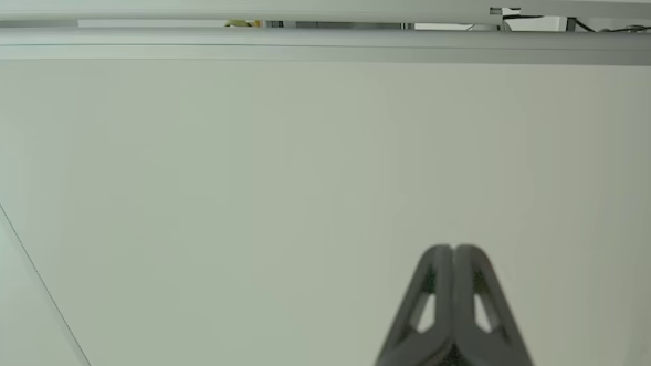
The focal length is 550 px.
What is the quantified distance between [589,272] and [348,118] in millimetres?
415

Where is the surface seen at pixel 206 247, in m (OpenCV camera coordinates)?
(-0.185, 0.105, 0.936)

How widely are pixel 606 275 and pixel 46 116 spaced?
842 mm

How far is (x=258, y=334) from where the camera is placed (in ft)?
3.330

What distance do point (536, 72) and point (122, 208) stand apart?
2.187 ft

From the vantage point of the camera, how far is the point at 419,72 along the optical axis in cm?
68.1

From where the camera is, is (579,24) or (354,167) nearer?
(579,24)

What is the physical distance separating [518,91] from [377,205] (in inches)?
10.33

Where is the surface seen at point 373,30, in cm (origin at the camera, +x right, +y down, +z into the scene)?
(5.9, -18.4, 68.2)

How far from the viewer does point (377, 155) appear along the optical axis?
0.757 meters

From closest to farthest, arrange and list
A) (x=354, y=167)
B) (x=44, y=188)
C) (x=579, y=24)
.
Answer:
1. (x=579, y=24)
2. (x=354, y=167)
3. (x=44, y=188)

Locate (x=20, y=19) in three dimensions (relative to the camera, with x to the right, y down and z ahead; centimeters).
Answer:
(-38.6, -20.9, 83.1)

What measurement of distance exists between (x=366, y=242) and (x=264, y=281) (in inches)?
7.99

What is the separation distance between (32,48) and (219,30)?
25.7cm

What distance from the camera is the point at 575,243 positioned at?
0.727 metres

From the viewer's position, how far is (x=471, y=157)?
71.4 centimetres

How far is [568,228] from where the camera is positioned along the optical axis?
71.7 centimetres

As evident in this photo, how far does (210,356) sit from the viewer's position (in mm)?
1072

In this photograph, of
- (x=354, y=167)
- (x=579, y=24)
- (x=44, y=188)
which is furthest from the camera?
(x=44, y=188)

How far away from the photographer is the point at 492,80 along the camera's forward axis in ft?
2.146

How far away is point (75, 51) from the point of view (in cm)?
80.8

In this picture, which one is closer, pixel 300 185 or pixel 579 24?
pixel 579 24

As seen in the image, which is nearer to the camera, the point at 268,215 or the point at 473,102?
the point at 473,102
